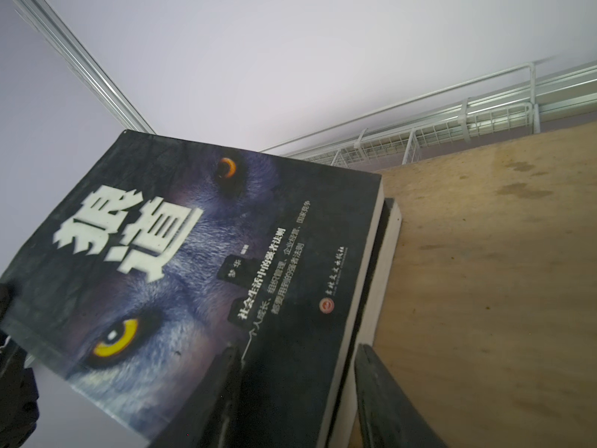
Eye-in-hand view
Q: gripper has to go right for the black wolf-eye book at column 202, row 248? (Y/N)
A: N
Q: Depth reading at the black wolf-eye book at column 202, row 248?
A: 5.1 in
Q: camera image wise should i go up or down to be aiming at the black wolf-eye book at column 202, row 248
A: up
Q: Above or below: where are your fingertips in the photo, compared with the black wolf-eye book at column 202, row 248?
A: below
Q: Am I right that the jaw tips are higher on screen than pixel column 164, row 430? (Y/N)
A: Y
